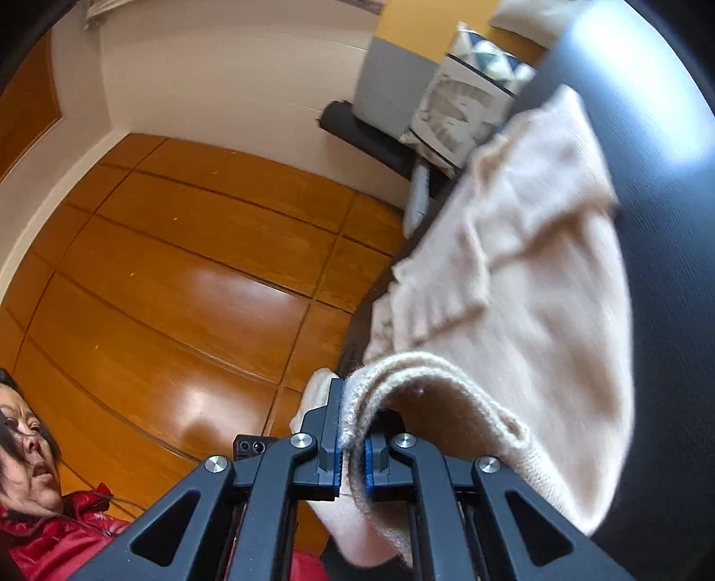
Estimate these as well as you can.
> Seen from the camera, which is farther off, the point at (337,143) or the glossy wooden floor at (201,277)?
the point at (337,143)
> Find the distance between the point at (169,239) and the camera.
around 105.0 cm
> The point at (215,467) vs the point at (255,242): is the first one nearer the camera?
yes
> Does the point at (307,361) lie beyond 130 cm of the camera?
no
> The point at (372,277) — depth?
around 126.5 cm
